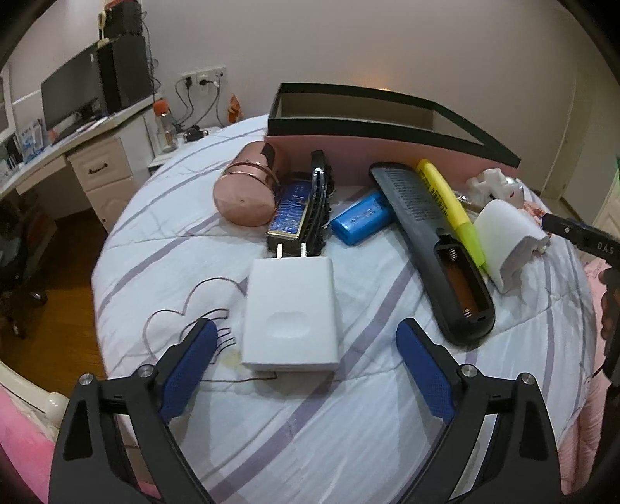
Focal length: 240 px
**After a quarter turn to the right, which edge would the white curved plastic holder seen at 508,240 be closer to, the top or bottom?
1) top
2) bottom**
2

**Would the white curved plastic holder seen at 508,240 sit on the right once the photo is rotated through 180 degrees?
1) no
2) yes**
1

